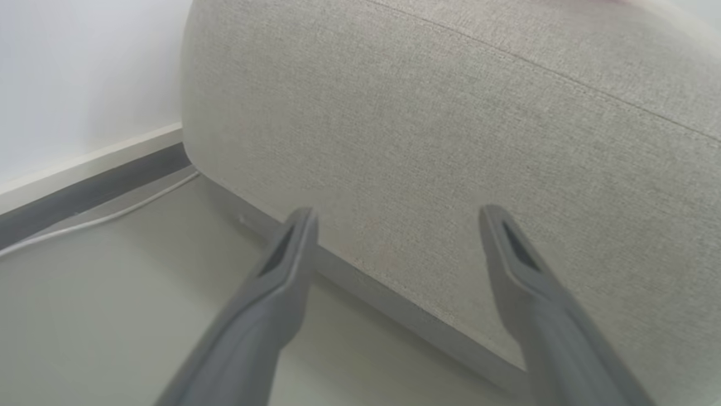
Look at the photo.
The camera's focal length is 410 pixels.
The depth of the spot at (x=684, y=266) is 218mm.
Comparing how far the spot at (x=74, y=308) and the spot at (x=143, y=154) are from the camera, the farther is the spot at (x=143, y=154).
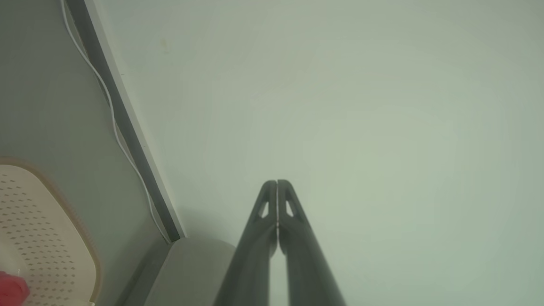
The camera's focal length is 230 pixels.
The depth of the spot at (x=202, y=97) is 624mm.
Comparing how far the spot at (x=185, y=257) and the spot at (x=264, y=47) are from the camera, the farther is the spot at (x=185, y=257).
